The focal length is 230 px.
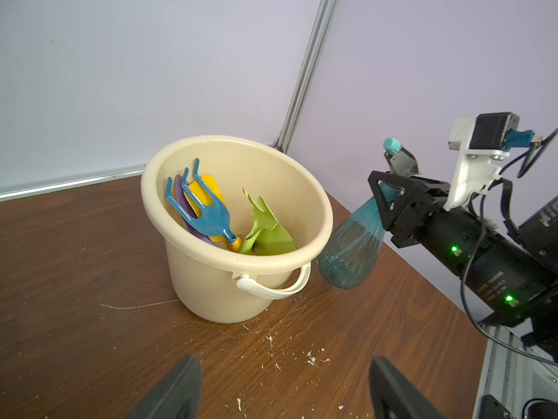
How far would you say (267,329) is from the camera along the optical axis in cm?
35.0

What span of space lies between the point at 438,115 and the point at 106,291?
2.232 ft

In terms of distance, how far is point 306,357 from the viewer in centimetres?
34.0

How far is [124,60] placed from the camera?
16.47 inches

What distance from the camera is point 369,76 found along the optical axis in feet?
1.999

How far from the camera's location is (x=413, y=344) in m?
0.413

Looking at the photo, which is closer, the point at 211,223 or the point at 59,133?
the point at 211,223

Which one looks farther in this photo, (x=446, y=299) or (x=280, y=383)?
(x=446, y=299)

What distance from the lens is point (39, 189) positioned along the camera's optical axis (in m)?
0.404

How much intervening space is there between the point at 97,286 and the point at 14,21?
332 millimetres

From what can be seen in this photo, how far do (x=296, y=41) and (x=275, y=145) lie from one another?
0.292 m

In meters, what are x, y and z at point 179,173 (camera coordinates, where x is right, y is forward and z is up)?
(-0.124, 0.298, 0.041)

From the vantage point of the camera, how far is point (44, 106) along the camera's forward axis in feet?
1.248

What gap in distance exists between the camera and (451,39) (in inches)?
18.85

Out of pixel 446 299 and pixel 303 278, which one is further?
pixel 446 299

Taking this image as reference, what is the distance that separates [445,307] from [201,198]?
0.550 meters

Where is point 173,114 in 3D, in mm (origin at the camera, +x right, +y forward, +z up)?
(-231, 530, 191)

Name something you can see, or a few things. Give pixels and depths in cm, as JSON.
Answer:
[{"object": "yellow trowel", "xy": [214, 188], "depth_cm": 34.4}, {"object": "blue fork", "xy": [205, 213], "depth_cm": 31.6}, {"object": "purple trowel", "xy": [183, 201], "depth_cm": 30.6}]
